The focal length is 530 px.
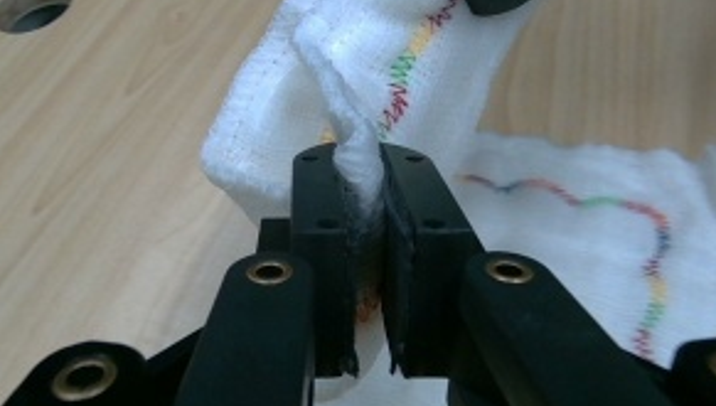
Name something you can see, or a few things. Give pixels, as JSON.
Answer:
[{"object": "white fabric", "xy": [343, 67]}]

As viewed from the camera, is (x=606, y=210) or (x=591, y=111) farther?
(x=591, y=111)

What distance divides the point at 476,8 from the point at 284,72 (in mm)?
45

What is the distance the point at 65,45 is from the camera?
285 mm

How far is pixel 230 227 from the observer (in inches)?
8.65

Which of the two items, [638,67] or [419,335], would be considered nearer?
[419,335]

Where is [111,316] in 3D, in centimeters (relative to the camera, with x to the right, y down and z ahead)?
(-9.5, 4.4, 19.9)

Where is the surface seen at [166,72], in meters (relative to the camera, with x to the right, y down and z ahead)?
(-0.100, -0.068, 0.271)

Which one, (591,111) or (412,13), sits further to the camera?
(591,111)

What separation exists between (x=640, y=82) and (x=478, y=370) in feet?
0.757

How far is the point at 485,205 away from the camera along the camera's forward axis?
221 mm

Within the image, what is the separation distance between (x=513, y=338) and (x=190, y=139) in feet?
0.699

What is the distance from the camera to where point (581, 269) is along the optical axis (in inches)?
8.10

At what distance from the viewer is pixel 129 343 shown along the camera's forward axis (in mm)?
193

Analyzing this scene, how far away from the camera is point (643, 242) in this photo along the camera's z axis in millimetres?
212

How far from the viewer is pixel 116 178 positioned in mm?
235

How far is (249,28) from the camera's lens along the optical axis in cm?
28.8

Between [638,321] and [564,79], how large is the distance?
0.120 meters
